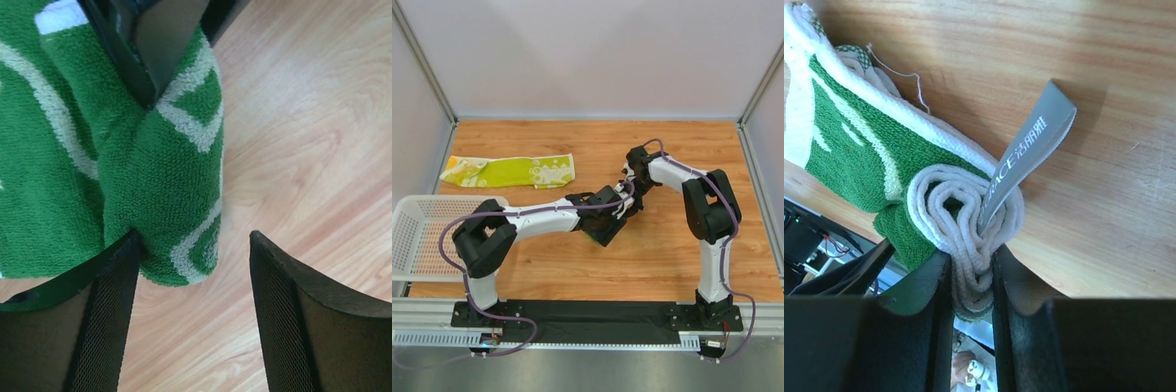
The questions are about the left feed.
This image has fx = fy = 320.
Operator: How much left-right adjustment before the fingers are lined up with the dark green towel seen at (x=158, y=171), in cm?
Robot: 1.3 cm to the left
